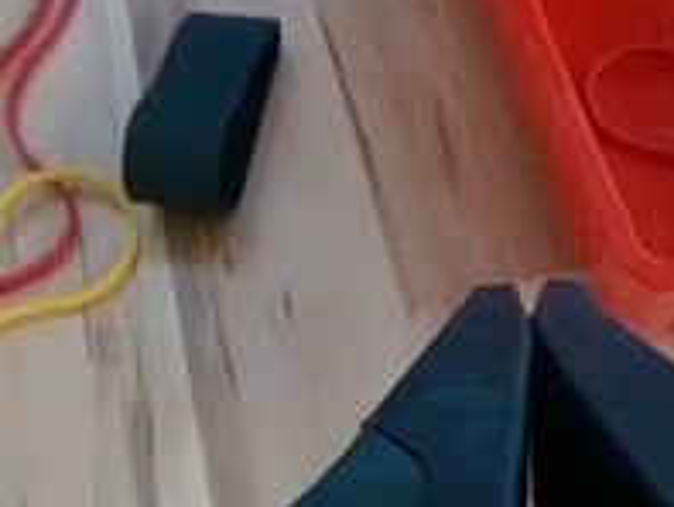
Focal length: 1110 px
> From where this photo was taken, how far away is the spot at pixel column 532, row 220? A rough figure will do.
24 cm
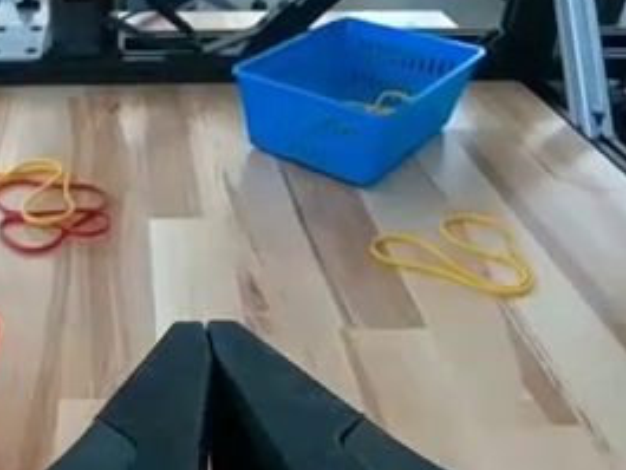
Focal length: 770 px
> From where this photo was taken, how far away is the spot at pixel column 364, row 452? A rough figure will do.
7 cm
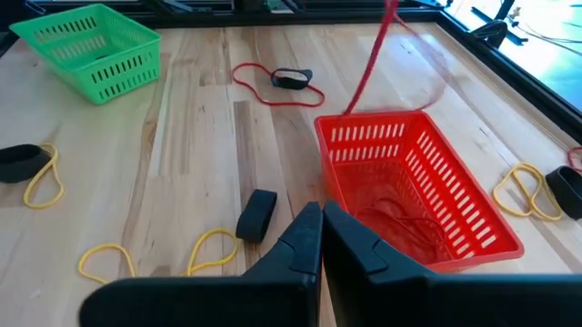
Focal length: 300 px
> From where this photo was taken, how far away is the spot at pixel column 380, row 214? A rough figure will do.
27 cm
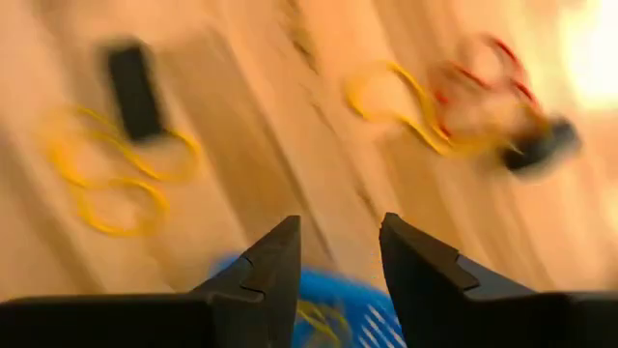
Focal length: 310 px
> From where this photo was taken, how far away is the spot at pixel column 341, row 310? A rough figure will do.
21 cm
